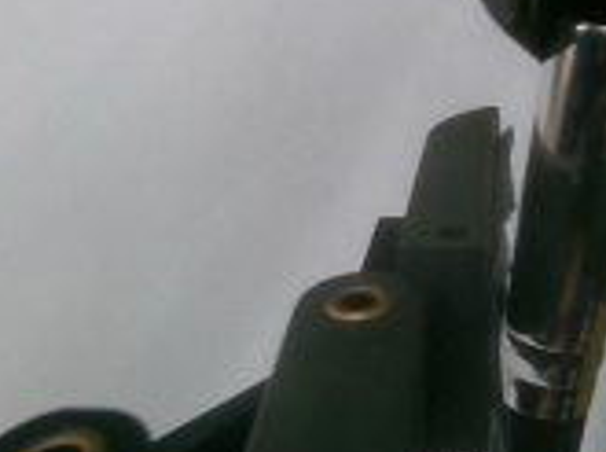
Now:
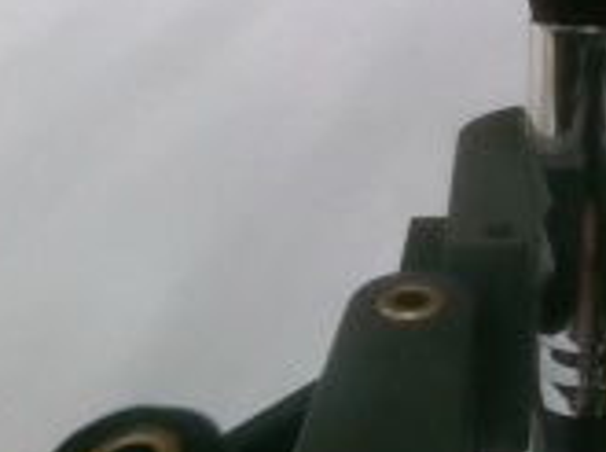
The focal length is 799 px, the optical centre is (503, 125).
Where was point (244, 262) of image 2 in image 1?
[224, 268]
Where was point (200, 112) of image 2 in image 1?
[171, 112]
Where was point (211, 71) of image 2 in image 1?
[181, 68]
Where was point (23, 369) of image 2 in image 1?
out of view
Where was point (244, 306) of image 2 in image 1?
[226, 315]
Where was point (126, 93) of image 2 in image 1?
[93, 98]
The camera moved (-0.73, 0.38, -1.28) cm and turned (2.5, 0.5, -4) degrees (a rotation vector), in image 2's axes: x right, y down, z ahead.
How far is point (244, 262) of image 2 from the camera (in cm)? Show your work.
Same point in image 1: (224, 268)
Lens distortion: small
With the camera's turn undone = (224, 268) rotated by (-2.5, -0.5, 4) degrees = (203, 284)
Shift in x = 203 - 244 = -41 px
Pixels from centre = 203 - 503 = -300 px
Depth = (focal length × move right - pixels from centre × move ahead) / shift = (799 × (-0.73) - (-300) × (-1.28)) / (-41) = (-583.27 - 384) / (-41) = -967.27 / (-41) = 23.6 cm
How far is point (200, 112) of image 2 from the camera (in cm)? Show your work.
Same point in image 1: (171, 112)
Lens distortion: small
With the camera's turn undone = (171, 112) rotated by (-2.5, -0.5, 4) degrees = (163, 123)
Shift in x = 163 - 200 = -37 px
Pixels from centre = 163 - 503 = -340 px
Depth = (focal length × move right - pixels from centre × move ahead) / shift = (799 × (-0.73) - (-340) × (-1.28)) / (-37) = (-583.27 - 435.2) / (-37) = -1018.47 / (-37) = 27.5 cm
